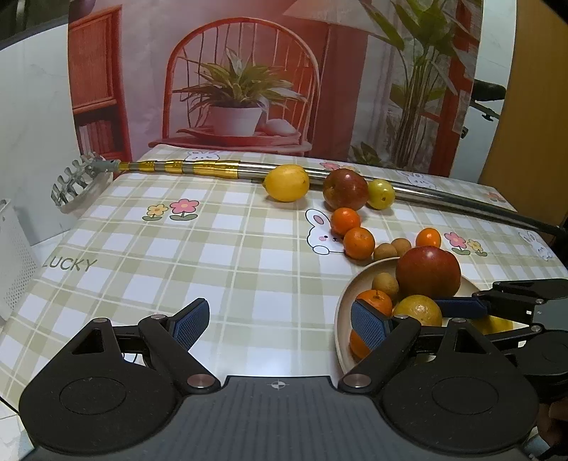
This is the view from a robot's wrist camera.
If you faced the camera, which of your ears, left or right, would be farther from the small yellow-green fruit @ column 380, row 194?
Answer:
Right
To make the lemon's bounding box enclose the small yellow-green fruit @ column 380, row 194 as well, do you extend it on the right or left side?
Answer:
Right
